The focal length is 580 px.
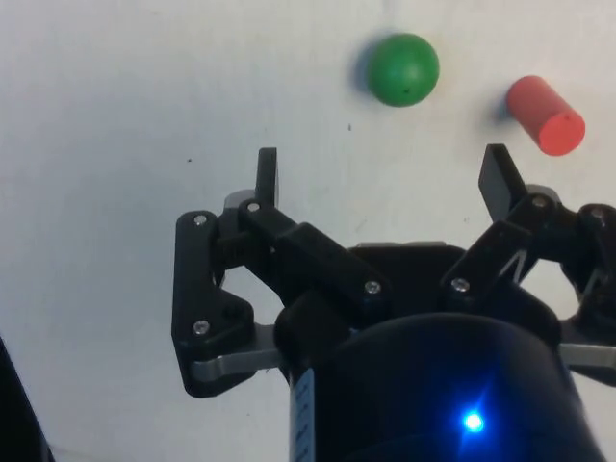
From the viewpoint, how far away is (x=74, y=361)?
0.526 metres

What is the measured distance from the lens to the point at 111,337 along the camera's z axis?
1.680ft

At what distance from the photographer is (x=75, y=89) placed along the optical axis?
0.382m

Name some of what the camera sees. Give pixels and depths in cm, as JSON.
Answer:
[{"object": "ball", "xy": [403, 70], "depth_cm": 34.4}]

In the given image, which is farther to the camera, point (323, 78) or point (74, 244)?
point (74, 244)

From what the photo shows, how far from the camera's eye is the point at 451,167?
1.416 ft

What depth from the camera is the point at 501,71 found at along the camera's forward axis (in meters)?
0.391

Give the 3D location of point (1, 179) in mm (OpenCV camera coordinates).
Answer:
(-218, -44, 417)

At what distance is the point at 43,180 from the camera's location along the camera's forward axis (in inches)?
16.51

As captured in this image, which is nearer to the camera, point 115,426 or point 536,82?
point 536,82

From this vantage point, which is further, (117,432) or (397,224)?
(117,432)

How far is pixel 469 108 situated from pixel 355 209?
10.9 cm

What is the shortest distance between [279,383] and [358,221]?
0.195 metres

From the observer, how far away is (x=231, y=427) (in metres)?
0.593

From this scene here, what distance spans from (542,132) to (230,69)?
19.8cm

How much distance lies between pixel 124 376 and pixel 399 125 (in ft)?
1.107

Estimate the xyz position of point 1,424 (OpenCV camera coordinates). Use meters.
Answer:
(-0.304, 0.181, 0.581)

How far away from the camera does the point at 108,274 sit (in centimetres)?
47.2
